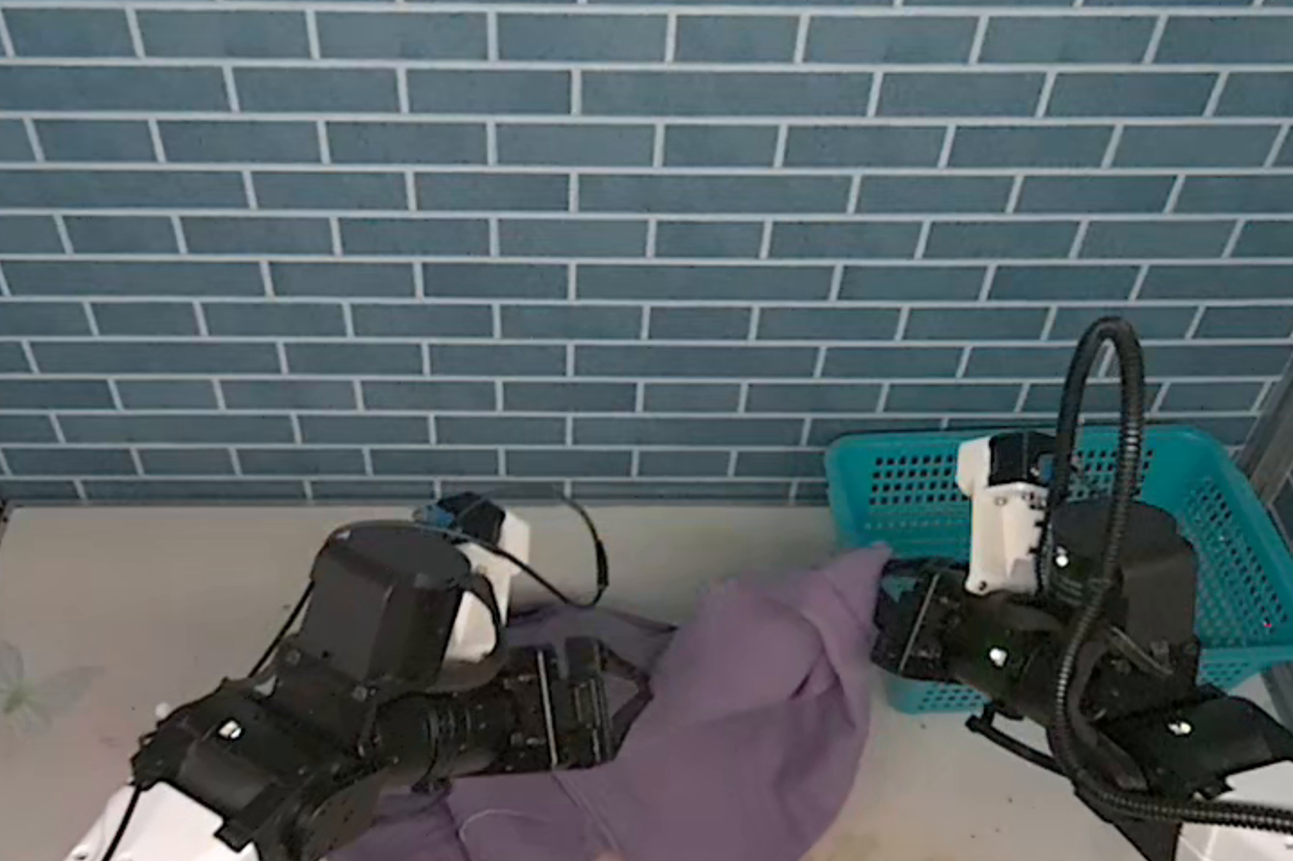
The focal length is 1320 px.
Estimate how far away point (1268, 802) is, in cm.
56.6
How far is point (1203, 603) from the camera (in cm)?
113.7
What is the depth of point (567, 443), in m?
1.222
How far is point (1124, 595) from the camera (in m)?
0.611
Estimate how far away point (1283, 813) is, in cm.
54.7
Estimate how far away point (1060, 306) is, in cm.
111.1
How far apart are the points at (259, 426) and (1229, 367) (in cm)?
86.0
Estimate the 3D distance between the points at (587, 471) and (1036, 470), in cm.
59.3
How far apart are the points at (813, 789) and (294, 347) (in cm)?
58.0
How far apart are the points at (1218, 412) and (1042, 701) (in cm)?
66.8
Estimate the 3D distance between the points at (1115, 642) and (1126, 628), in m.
0.011
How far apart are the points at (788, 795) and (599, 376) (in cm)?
44.0
